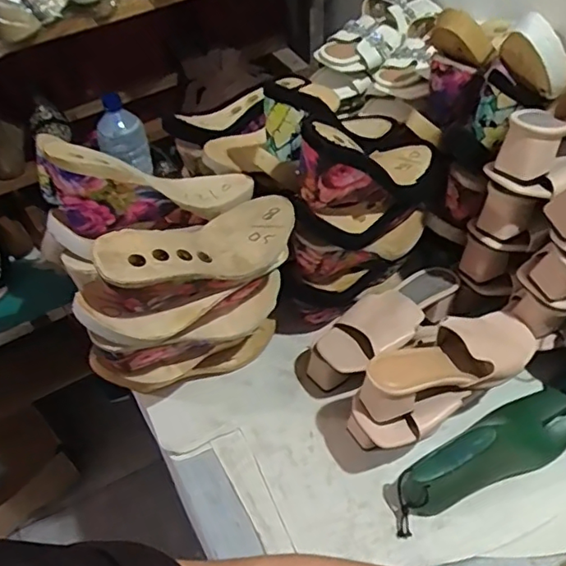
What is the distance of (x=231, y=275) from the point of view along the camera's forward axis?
59.2 centimetres

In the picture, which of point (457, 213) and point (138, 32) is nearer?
point (457, 213)

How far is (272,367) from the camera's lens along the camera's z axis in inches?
31.25

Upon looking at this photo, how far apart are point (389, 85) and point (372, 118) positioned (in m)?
0.05

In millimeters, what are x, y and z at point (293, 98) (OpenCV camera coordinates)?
(12, -207, 628)

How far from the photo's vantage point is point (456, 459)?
611 millimetres

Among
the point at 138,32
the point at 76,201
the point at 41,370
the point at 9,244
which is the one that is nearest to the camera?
the point at 76,201

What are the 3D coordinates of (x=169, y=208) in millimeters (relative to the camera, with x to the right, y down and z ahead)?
(-132, -87, 647)

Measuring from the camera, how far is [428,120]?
755mm

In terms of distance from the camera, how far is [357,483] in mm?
670

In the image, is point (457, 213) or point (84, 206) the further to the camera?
point (457, 213)

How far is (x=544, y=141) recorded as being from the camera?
600 mm

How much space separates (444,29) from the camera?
2.129ft

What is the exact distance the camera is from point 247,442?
70.7cm

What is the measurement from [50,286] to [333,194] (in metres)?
0.70

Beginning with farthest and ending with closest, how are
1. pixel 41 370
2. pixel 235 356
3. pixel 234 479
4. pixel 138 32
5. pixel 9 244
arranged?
pixel 41 370 > pixel 9 244 > pixel 138 32 > pixel 235 356 > pixel 234 479

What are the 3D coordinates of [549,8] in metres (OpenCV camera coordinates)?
(0.376, -0.387, 0.803)

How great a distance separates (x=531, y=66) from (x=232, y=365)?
20.22 inches

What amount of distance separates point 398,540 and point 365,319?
0.879ft

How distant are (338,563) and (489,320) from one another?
38.5 cm

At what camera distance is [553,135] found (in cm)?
60.0

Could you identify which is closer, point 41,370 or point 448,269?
point 448,269

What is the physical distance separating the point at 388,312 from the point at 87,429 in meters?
1.04
